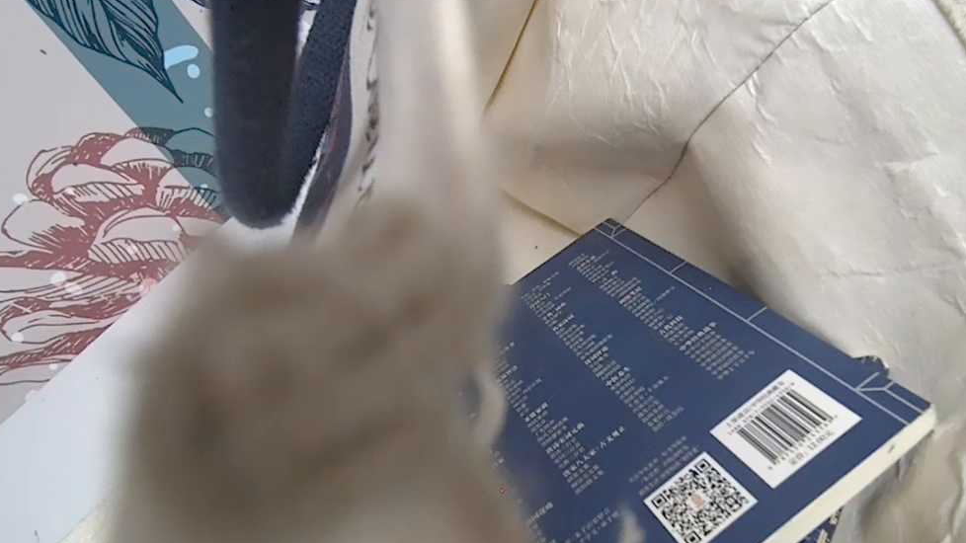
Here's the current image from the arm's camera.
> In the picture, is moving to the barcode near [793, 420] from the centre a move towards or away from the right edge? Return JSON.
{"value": "towards"}
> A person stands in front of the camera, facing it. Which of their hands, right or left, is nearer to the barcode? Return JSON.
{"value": "left"}
